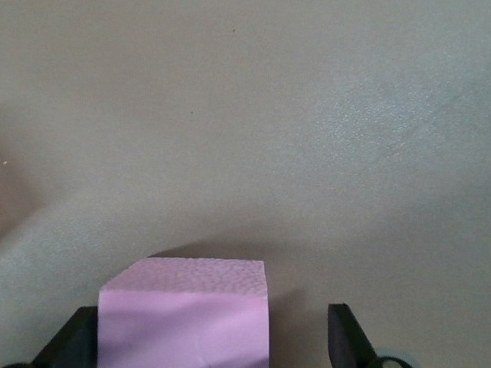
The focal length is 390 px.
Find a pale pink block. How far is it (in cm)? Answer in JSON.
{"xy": [184, 338], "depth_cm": 13.4}
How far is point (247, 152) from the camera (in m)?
0.197
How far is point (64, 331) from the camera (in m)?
0.127
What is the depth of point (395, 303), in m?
0.191
